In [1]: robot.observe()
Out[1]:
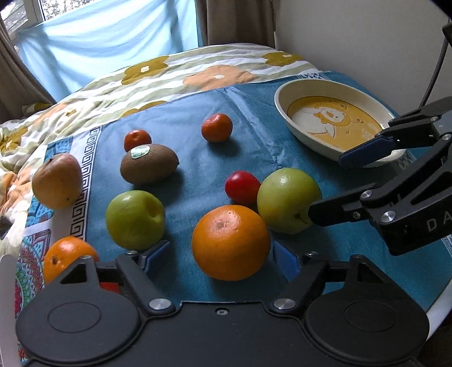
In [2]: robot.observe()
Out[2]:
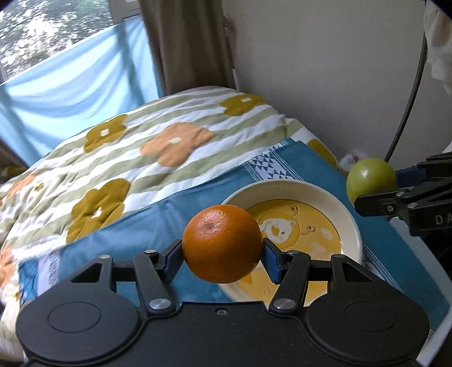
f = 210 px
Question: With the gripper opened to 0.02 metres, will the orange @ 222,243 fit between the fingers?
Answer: nope

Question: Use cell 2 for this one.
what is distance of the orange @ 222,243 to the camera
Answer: 0.122 metres

